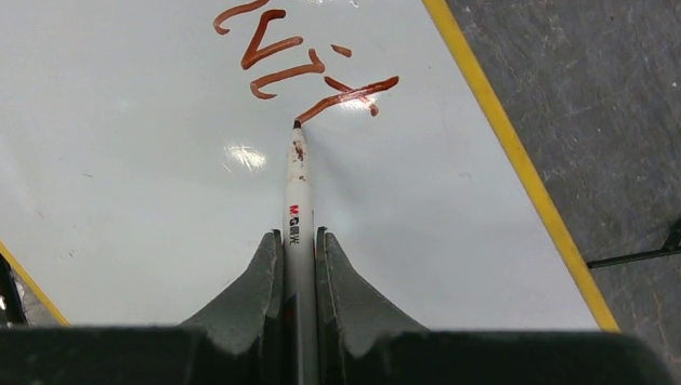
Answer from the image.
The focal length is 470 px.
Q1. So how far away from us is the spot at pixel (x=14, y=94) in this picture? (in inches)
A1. The spot at pixel (x=14, y=94) sits about 8.4 in away.

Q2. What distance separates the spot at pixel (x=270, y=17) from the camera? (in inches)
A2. It's roughly 6.6 in from the lens.

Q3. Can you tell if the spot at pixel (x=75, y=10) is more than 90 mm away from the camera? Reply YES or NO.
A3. YES.

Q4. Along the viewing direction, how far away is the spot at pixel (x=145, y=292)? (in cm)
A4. About 24.7 cm.

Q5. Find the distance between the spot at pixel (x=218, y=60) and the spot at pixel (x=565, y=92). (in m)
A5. Estimated: 0.344 m.

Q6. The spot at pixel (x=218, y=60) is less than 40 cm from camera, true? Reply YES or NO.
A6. YES.

